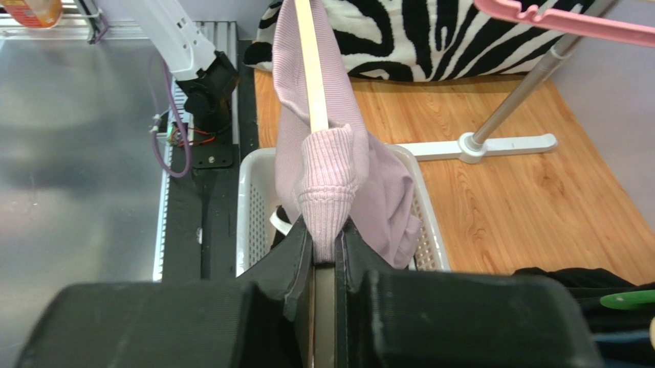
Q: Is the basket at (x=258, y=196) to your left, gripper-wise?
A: yes
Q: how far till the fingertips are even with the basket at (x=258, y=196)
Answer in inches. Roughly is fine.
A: approx. 9 in
